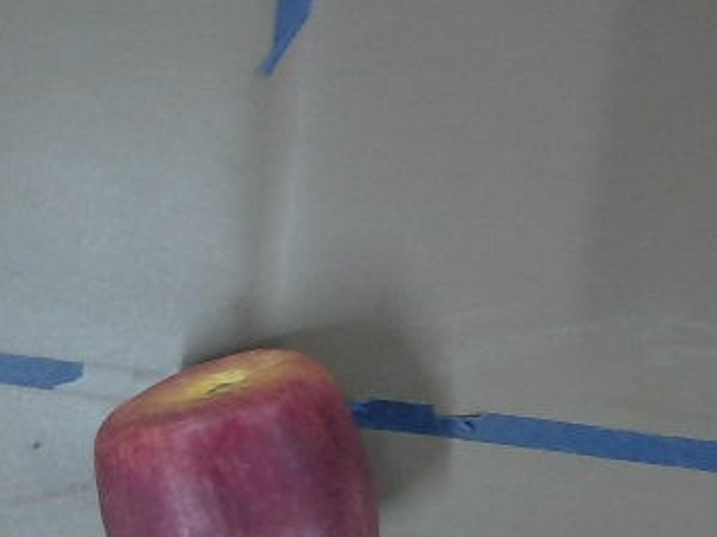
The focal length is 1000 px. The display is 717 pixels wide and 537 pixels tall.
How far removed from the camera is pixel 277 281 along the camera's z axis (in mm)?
304

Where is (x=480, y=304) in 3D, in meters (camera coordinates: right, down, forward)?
(0.037, 0.011, 0.299)

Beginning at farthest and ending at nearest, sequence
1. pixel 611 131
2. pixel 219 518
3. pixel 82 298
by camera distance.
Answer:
pixel 82 298 > pixel 611 131 > pixel 219 518

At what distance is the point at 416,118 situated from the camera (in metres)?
0.29

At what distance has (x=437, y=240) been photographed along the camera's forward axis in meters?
0.30

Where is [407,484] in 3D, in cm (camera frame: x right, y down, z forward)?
(1.6, 6.8, 31.1)

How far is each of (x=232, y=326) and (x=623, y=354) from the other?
0.393 ft

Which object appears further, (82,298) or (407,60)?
(82,298)

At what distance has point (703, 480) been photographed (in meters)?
0.30

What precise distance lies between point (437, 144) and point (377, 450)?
97mm

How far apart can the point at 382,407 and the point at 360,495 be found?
0.152 ft

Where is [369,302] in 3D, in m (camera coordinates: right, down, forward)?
(0.003, 0.010, 0.302)

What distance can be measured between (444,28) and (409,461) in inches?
5.16

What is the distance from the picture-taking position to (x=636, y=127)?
0.29 meters

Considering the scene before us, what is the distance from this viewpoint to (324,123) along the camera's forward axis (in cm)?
29.4

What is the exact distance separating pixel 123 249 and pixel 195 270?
23mm

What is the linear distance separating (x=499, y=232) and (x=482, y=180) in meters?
0.02

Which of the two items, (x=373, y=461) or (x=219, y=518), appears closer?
(x=219, y=518)

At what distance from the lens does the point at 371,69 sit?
0.29 m

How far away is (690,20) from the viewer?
0.28 meters

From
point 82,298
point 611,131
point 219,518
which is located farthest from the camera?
point 82,298

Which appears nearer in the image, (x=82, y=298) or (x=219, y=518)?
(x=219, y=518)

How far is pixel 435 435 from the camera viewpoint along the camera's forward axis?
0.31 m
